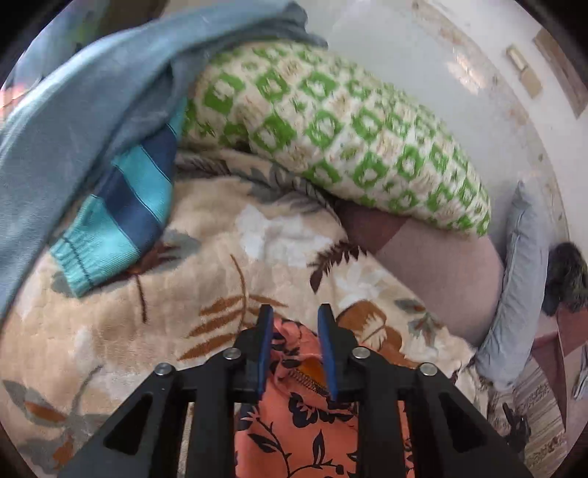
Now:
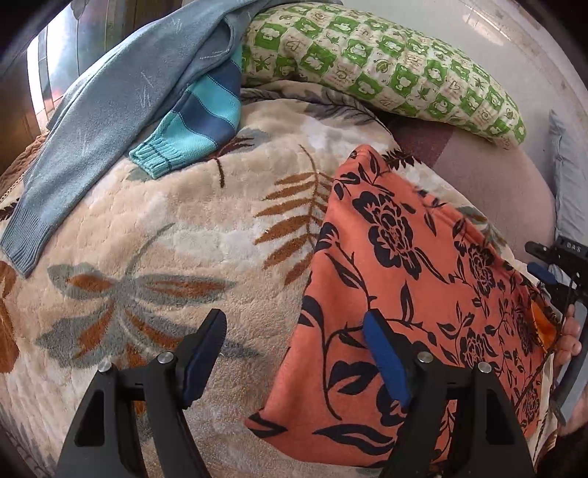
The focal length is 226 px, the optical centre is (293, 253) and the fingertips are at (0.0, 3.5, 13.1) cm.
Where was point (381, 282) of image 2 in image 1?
[296, 441]
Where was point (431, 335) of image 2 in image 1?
[339, 466]
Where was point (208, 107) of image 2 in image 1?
[136, 190]
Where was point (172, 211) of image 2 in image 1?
[99, 352]
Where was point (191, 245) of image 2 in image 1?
[123, 389]
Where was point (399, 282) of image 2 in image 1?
[313, 435]
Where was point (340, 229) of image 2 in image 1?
[261, 404]
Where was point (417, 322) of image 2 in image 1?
[327, 461]
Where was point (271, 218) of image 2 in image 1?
[195, 361]
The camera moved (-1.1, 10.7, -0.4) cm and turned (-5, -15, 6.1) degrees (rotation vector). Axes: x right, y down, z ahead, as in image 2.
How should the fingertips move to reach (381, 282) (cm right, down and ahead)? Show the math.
Same point in image 1: (296, 441)
Lens distortion: too large to triangulate
Depth by eye ≈ 13.6 cm
Right of the camera ≈ 5.6 cm
Down from the camera ≈ 1.8 cm
From the fingertips = (right, down, depth) − fingertips = (5.6, 1.8, 13.6) − (0.0, 3.5, 13.1) = (5.6, -1.7, 0.5) cm
Between the fingers? no
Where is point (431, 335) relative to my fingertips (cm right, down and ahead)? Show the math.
Same point in image 1: (339, 466)
Lens distortion: too large to triangulate
Depth by eye ≈ 13.7 cm
Right of the camera ≈ 10.3 cm
Down from the camera ≈ 6.0 cm
From the fingertips = (right, down, depth) − fingertips = (10.3, 6.0, 13.7) − (0.0, 3.5, 13.1) = (10.3, 2.5, 0.6) cm
Between the fingers? no
